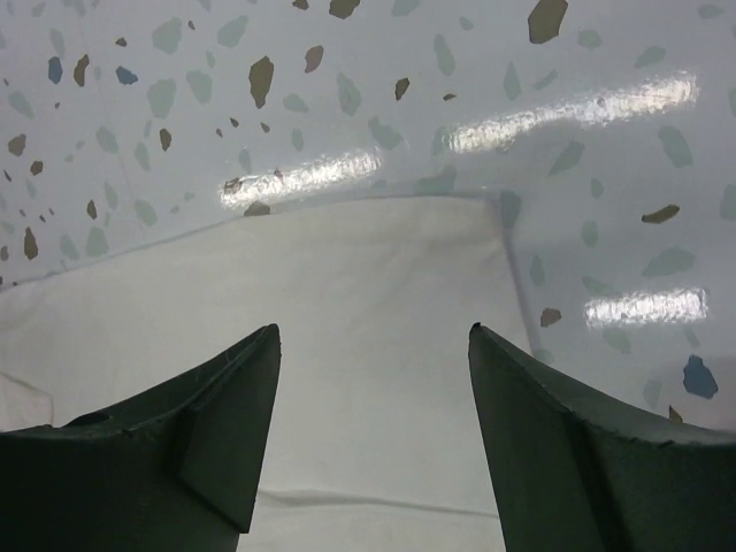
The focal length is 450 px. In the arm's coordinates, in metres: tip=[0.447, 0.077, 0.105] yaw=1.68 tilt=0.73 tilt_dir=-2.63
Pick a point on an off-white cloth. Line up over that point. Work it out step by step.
Off-white cloth: at (374, 286)
Where the gripper would land: (434, 282)
Gap right in the image ≈ -0.033 m
Gap up in the image ≈ -0.004 m
Image right, in the arm's axes = (cos(yaw), sin(yaw)) = (cos(1.68), sin(1.68)) = (-0.109, 0.994)
Image up, in the arm's axes = (-sin(yaw), cos(yaw)) = (-0.994, -0.109)
Move = gap right × image right + gap up × image up = -0.033 × (-0.109, 0.994) + (-0.004) × (-0.994, -0.109) = (0.008, -0.032) m
Target = tip + move = (0.447, 0.077) + (0.008, -0.032) = (0.455, 0.045) m
Length of the move = √(0.008² + (-0.032)²) = 0.033 m
Lined up before the move (within 0.02 m)? 0.033 ≥ 0.02, so no
